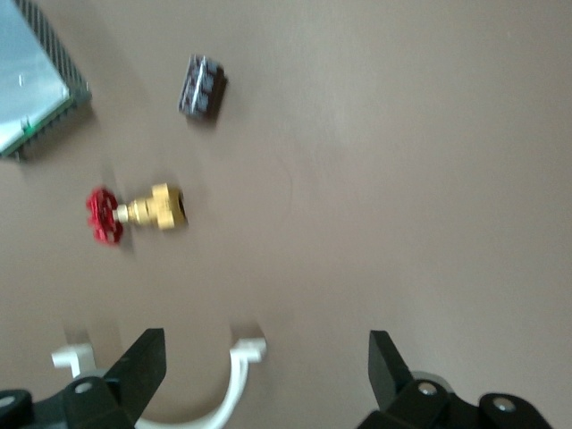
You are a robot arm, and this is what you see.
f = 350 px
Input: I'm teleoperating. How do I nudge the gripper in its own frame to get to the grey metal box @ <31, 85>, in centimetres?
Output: 21.1 cm left; 16.4 cm up; 14.6 cm forward
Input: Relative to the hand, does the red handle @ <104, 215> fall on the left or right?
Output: Left
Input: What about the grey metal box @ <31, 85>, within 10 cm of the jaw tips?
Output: No
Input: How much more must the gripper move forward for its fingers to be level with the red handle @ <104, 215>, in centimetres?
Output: Roughly 13.6 cm
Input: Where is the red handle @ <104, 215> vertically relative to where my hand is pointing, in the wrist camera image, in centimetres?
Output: 5.3 cm up
